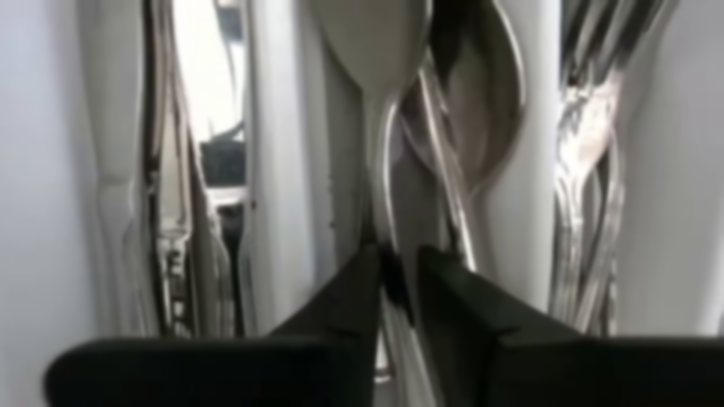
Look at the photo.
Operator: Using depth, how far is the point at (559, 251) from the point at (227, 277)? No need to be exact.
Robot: 4 inches
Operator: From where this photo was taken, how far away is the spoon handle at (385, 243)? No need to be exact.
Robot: 4 inches
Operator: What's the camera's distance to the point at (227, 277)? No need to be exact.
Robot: 4 inches
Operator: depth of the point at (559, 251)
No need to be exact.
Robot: 4 inches
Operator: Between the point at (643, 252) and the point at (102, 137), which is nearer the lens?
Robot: The point at (102, 137)
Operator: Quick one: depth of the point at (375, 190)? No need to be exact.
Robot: 4 inches
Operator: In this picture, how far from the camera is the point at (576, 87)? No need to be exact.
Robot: 4 inches
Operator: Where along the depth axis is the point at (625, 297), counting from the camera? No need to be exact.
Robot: 5 inches
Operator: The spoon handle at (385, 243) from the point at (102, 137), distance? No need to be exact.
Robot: 3 inches
